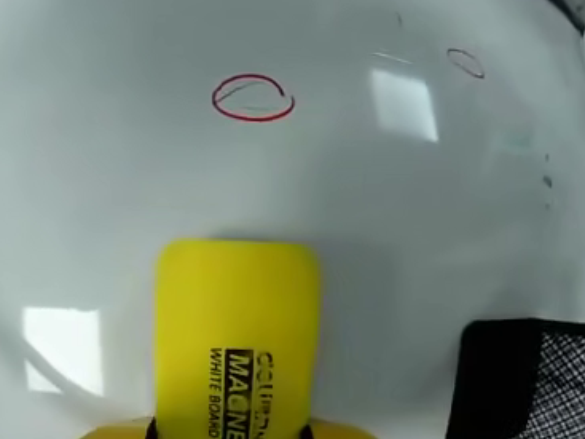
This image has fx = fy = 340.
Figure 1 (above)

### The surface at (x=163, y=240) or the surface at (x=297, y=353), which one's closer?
the surface at (x=297, y=353)

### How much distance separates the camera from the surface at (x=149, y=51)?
0.14 m

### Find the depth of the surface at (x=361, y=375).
0.13 m

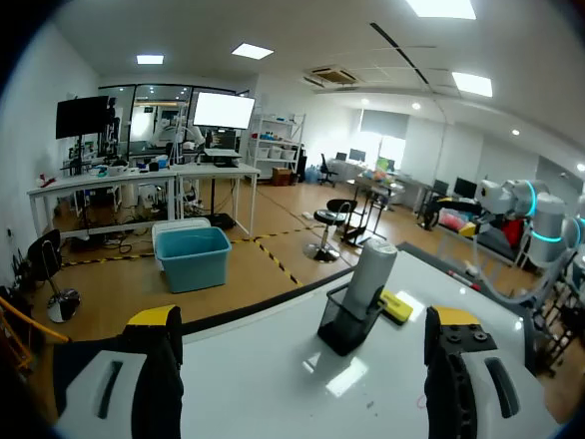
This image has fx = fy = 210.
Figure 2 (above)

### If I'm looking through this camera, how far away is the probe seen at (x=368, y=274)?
0.26 m

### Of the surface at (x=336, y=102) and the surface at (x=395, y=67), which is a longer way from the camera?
the surface at (x=336, y=102)

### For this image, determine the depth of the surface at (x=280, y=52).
2.72 m

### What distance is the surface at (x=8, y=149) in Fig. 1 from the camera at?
0.11 m

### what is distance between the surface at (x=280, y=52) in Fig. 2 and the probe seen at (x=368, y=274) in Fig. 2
3.79 m

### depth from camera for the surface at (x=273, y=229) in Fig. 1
0.13 m

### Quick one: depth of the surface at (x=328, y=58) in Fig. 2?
2.70 m

